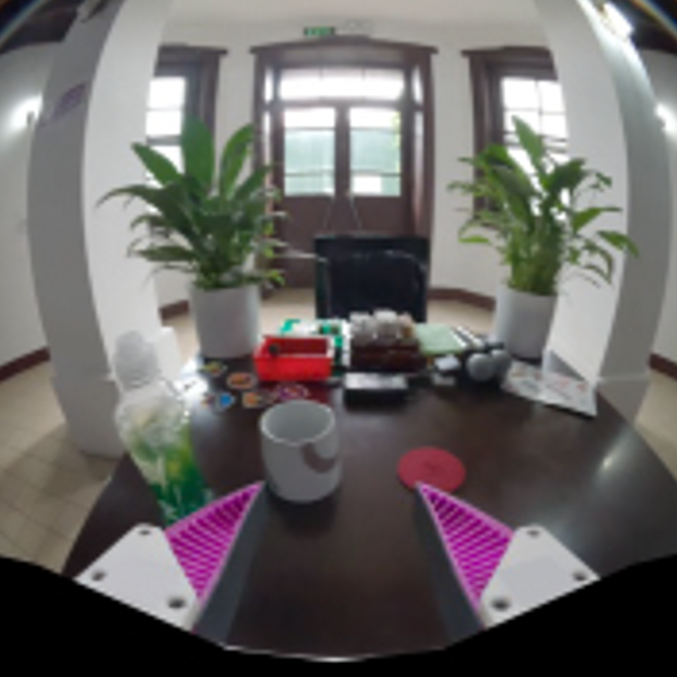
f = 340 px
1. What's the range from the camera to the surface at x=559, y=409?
513 mm
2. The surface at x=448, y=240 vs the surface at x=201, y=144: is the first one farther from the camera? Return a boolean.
true
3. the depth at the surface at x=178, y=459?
264 mm
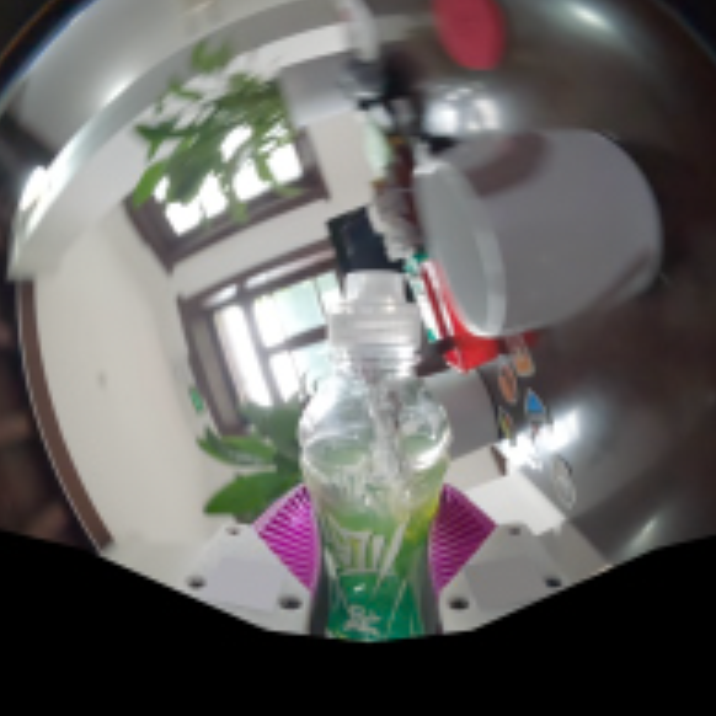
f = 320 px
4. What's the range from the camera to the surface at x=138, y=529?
1919 mm
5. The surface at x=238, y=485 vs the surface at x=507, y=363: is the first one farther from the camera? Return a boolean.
true
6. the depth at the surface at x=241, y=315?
3721 mm
